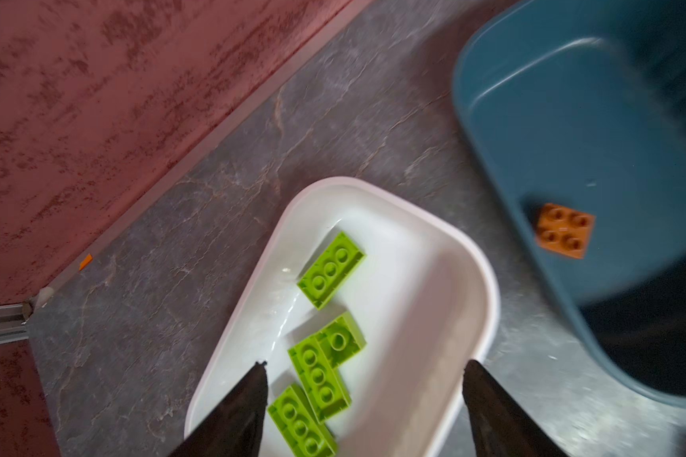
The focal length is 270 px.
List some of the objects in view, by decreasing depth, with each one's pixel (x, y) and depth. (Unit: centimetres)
1. green toy brick: [321, 281], 24.7 cm
2. green toy brick: [325, 390], 23.5 cm
3. green toy brick: [341, 339], 23.2 cm
4. orange toy brick: [566, 231], 19.7 cm

